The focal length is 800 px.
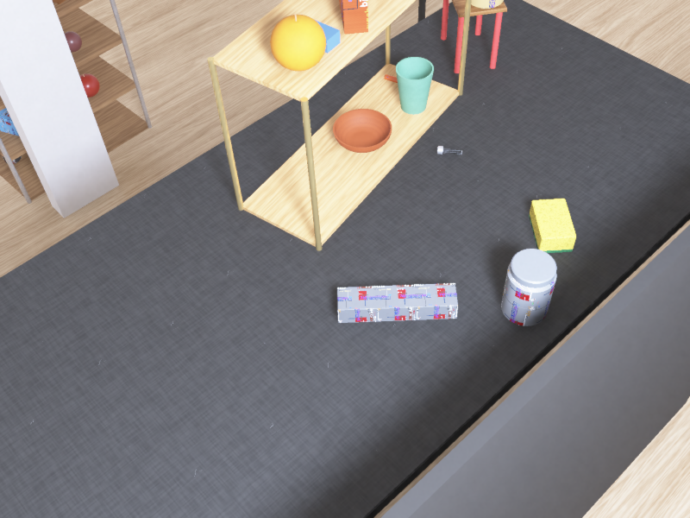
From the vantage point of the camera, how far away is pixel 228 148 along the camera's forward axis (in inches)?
51.95

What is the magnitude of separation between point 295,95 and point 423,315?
395 millimetres

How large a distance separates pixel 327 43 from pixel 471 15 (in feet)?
1.583

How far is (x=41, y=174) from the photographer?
8.488 feet

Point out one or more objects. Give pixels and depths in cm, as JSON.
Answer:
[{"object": "sponge", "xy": [552, 225], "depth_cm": 133.1}, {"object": "box", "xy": [397, 303], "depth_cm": 124.8}]

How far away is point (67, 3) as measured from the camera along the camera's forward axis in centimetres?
250.6

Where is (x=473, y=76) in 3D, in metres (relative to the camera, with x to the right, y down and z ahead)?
(0.265, -0.375, 1.648)

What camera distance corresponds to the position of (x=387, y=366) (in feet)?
3.995

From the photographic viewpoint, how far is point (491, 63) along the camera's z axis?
1.654m

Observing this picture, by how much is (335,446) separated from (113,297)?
0.460 m

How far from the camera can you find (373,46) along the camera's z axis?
10.724 ft

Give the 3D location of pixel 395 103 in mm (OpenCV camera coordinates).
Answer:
(100, -310, 1594)

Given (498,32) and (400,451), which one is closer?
(400,451)

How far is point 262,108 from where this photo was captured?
3.049 meters

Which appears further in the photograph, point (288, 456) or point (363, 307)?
point (363, 307)

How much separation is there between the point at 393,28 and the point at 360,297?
7.641ft

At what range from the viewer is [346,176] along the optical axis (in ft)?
4.818

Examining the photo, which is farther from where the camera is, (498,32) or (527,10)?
(527,10)
